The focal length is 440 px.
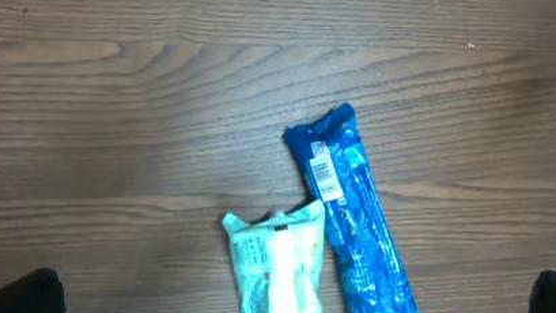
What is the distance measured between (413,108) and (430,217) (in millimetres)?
99

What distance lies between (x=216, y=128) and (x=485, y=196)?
25.3 centimetres

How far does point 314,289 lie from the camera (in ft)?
1.134

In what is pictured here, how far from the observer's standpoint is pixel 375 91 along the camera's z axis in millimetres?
386

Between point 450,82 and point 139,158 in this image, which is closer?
point 139,158

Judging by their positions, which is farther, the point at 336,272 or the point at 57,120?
the point at 336,272

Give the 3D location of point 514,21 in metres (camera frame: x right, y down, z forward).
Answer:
(0.226, -0.129, 0.409)

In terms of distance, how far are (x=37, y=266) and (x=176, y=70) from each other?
183 millimetres

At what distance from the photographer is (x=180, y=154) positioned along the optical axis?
1.177 ft

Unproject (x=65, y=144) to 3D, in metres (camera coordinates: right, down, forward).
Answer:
(-0.164, -0.009, 0.345)

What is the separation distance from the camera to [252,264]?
0.339 metres

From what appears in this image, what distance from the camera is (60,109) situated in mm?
344

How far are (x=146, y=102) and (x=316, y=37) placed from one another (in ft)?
0.500

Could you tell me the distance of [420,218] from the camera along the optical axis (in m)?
0.392

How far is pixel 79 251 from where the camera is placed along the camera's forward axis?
1.136 feet

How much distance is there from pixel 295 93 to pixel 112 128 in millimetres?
151

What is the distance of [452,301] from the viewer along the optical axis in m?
0.397

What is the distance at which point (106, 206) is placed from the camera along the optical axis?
35.0 cm

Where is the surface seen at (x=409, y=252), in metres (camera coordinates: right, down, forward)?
(0.117, 0.085, 0.391)

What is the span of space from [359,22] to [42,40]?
0.259 meters
